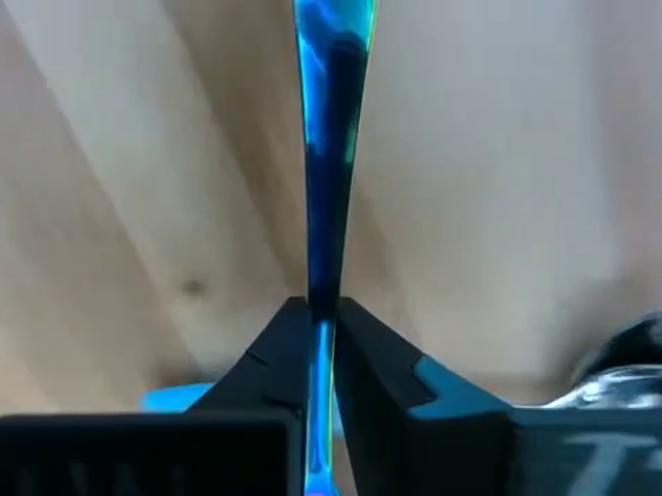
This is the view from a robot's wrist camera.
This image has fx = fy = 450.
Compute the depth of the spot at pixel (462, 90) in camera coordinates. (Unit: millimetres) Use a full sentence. Looking through the camera, the spot at pixel (462, 90) is about 103 millimetres away.
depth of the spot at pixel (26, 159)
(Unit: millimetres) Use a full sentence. In camera coordinates, the spot at pixel (26, 159) has a depth of 98 millimetres.
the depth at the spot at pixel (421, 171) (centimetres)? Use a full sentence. From the viewpoint of this photo, the spot at pixel (421, 171) is 10.8 centimetres away.
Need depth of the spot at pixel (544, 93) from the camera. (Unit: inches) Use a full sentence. The distance between the lens and the spot at pixel (544, 93) is 4.1 inches.
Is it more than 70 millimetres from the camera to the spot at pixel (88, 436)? nope
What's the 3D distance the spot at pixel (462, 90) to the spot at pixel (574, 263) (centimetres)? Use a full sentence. From the spot at pixel (462, 90) to the spot at pixel (574, 263) it is 5.3 centimetres.
